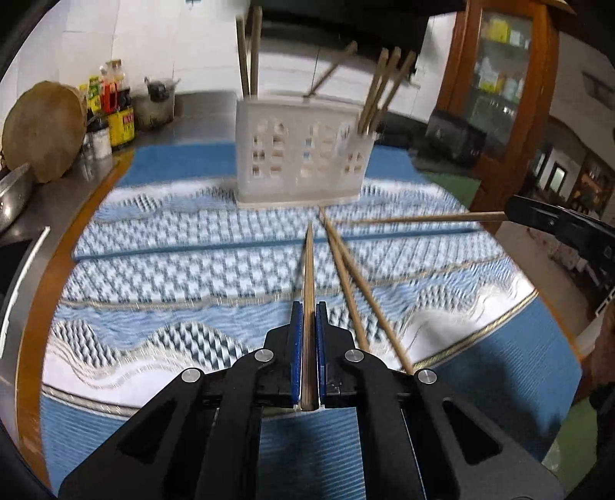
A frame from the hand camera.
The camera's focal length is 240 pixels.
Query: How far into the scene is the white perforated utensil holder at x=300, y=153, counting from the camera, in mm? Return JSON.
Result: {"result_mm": 274}
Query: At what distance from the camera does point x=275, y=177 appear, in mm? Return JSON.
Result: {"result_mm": 287}
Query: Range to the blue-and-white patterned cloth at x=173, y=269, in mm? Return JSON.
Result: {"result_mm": 206}
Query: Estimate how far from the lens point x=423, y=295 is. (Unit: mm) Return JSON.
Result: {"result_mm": 238}
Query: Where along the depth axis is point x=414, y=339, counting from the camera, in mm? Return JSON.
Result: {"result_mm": 193}
